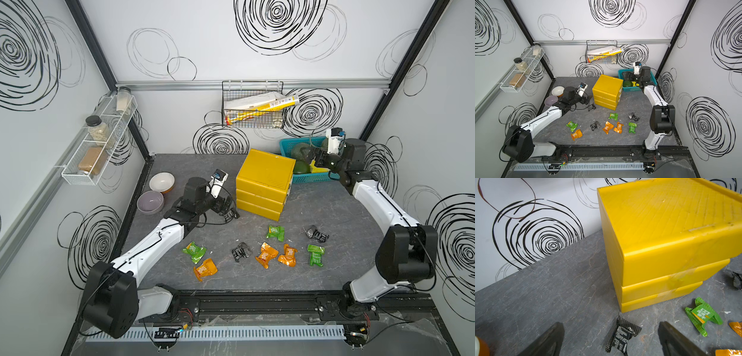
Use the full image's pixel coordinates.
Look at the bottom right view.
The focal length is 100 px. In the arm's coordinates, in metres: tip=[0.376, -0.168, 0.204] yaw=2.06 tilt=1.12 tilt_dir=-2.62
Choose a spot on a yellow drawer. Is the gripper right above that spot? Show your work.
Yellow drawer: at (670, 227)
Where the gripper would land: (616, 341)
Gap right in the image ≈ 0.077 m
Gap up in the image ≈ 0.094 m
Image right, in the arm's axes = (cos(yaw), sin(yaw)) = (cos(2.06), sin(2.06)) = (-0.470, 0.883)
Image up, in the arm's axes = (-sin(yaw), cos(yaw)) = (-0.883, -0.470)
Move = gap right × image right + gap up × image up = 0.077 × (-0.470, 0.883) + 0.094 × (-0.883, -0.470) = (-0.119, 0.024) m
Target = tip + move = (0.376, -0.168) + (-0.119, 0.024) = (0.257, -0.144) m
Length of the move = √((-0.119)² + 0.024²) = 0.121 m
Lined up (within 0.02 m)? 0.121 ≥ 0.02, so no
